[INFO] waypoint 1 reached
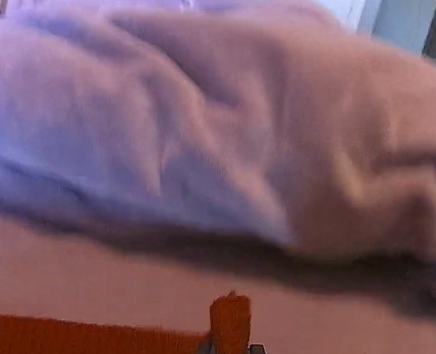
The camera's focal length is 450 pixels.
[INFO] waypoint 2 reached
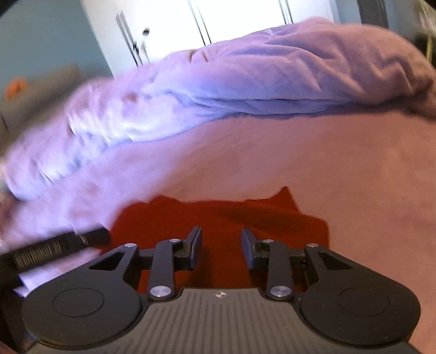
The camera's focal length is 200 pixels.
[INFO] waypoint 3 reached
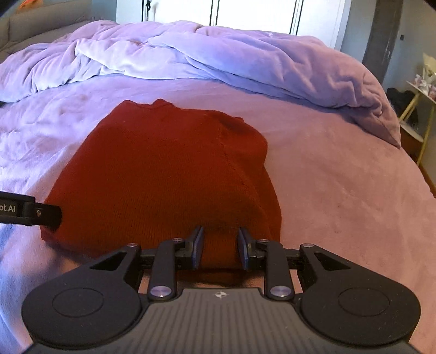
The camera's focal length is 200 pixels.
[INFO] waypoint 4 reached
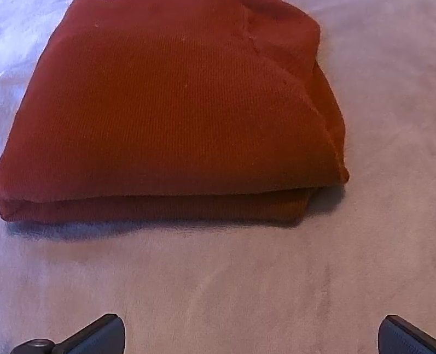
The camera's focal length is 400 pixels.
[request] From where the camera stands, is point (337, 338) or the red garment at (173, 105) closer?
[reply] Point (337, 338).
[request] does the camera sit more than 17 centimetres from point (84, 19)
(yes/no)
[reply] Yes.
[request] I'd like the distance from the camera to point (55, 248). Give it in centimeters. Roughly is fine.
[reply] 25 centimetres.
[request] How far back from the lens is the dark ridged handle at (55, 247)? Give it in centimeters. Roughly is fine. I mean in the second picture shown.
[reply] 9 centimetres.
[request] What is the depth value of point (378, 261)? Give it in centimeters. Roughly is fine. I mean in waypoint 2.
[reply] 13 centimetres.
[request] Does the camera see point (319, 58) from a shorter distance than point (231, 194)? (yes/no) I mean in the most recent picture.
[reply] No.
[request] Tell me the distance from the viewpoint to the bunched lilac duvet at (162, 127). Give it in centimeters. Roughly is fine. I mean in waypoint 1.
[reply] 28 centimetres.
